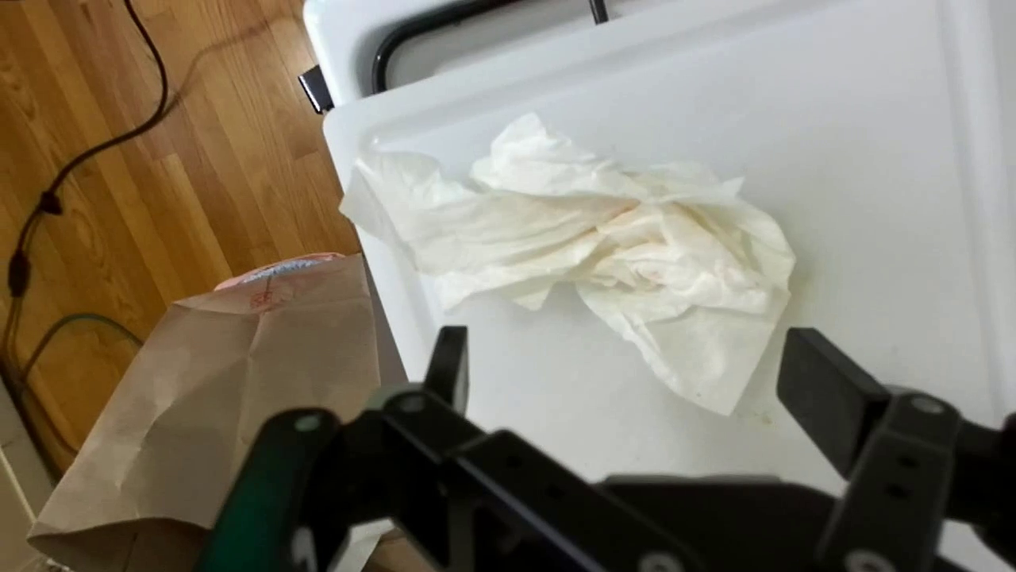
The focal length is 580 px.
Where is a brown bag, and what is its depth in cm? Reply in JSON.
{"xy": [262, 358], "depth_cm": 51.2}
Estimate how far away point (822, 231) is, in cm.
26.4
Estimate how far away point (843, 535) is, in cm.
7.3
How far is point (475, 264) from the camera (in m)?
0.23
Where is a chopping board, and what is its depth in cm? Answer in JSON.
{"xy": [873, 199], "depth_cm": 26.1}
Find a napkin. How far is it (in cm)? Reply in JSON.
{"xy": [587, 231], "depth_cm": 22.8}
